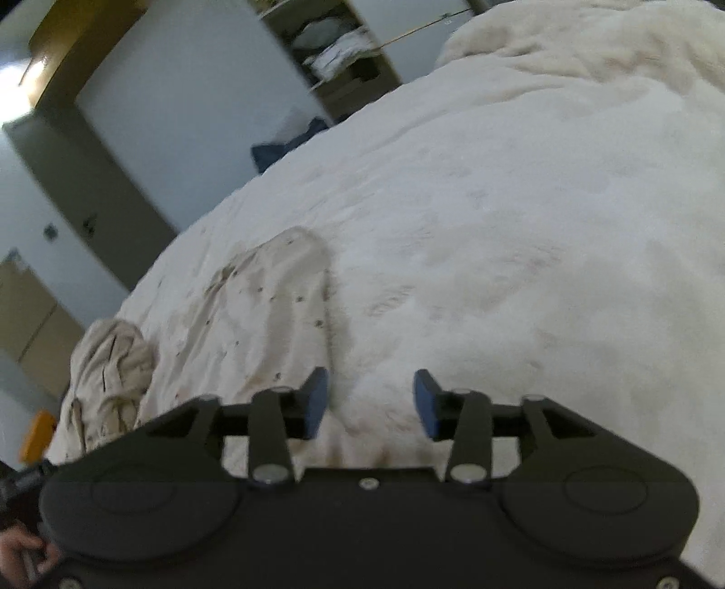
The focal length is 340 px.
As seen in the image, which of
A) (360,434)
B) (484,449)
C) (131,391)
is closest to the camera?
(484,449)

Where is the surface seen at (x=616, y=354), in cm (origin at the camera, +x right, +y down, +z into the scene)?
(13.8, 2.6, 15.1)

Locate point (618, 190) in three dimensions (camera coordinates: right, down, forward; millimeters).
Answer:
(219, -104, 226)

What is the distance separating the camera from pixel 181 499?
0.144 feet

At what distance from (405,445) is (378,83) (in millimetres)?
1998

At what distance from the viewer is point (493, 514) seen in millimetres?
45

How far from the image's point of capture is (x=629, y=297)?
167 millimetres

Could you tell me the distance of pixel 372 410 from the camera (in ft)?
0.70

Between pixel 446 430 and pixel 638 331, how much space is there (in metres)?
0.14

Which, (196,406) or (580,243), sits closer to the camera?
(196,406)

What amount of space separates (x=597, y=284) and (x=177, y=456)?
0.777ft

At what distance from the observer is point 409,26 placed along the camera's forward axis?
54.30 inches

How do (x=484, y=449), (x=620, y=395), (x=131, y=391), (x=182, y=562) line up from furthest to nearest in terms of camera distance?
1. (x=131, y=391)
2. (x=620, y=395)
3. (x=484, y=449)
4. (x=182, y=562)

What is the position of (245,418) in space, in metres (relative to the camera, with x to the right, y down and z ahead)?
(-0.037, 0.033, 0.091)

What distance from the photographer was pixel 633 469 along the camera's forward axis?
4.7cm

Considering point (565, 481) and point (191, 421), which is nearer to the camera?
point (565, 481)

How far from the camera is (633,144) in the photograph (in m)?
0.25

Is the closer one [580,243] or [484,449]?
[484,449]

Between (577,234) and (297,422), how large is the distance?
0.24 meters

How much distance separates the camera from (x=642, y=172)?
0.22m

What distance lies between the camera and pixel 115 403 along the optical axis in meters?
0.33

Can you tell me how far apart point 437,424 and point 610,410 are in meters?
0.11

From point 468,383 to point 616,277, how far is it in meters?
0.12
